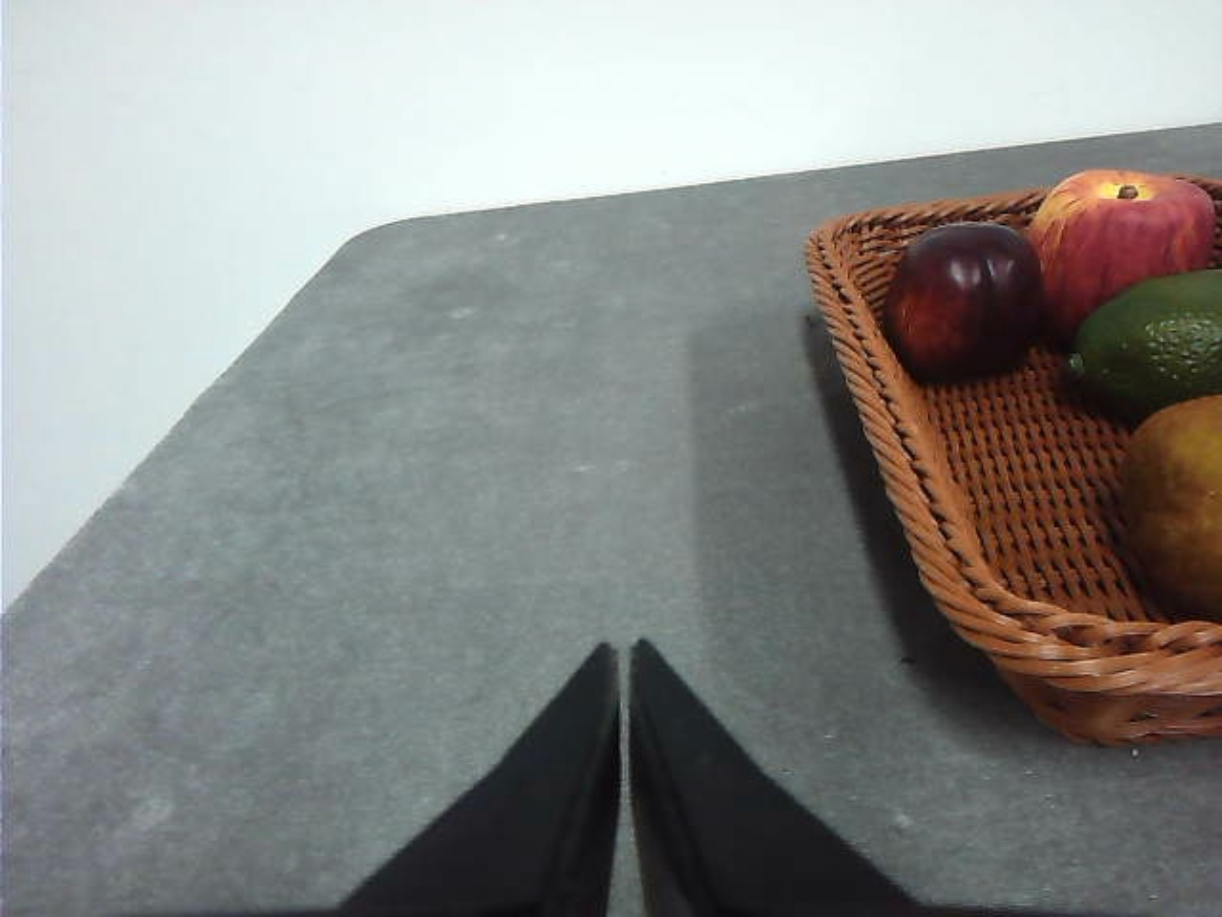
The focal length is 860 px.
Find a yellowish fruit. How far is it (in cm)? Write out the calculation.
Position in the image: (1175, 503)
Opposite edges: (1170, 407), (1170, 604)
Apparent size = 604 - 407 = 197 px
Real size ~ 5.7 cm
Distance = focal length * real size / apparent size = 860 * 5.7 / 197 = 24.9 cm
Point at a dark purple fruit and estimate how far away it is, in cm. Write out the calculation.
Position in the image: (967, 297)
Opposite edges: (950, 223), (974, 378)
Apparent size = sqrt((974 - 950)**2 + (378 - 223)**2) = 157 px
Real size ~ 6.4 cm
Distance = focal length * real size / apparent size = 860 * 6.4 / 157 = 35.1 cm
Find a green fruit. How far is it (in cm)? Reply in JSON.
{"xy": [1156, 339], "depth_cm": 30.5}
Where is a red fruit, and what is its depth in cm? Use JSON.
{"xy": [1121, 232], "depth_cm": 33.6}
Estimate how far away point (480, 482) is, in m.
0.376
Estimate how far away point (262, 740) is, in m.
0.271
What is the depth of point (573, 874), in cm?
8.3
